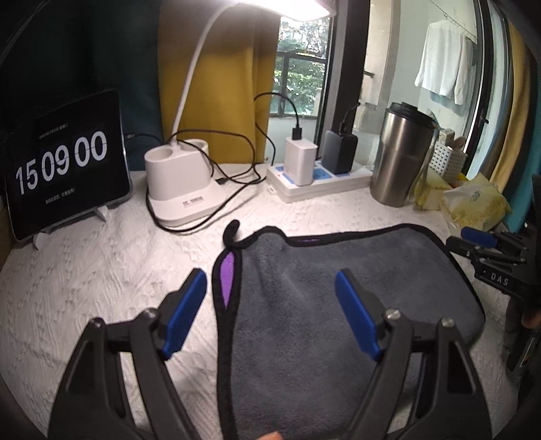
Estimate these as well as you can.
Q1. Is the point at (233, 185) nearer than 140 millimeters to the camera or not? Return a boolean.
A1. false

Q2. Could you estimate how far the point at (258, 236) is from the camera? (in millimetres)
A2. 197 millimeters

Q3. Please tell me the depth of the point at (138, 81) as seen from the camera. (in millimetres)
A3. 211 millimeters

Q4. what is distance of the point at (158, 156) to the camera
(in millimetres)
A4. 238 millimeters

Q5. Report the depth value at the point at (397, 92). (in millimetres)
A5. 1575 millimeters

Q6. Based on this photo, what's the distance between the point at (138, 81) and the point at (158, 156)? (in millimetres)
A6. 135 millimeters

Q7. Can you measure the point at (233, 185) to the point at (258, 236)? (in millimetres)
A7. 145 millimeters

Q8. does the point at (422, 292) exceed 100 millimeters in distance from the camera
Return a boolean.
A8. true

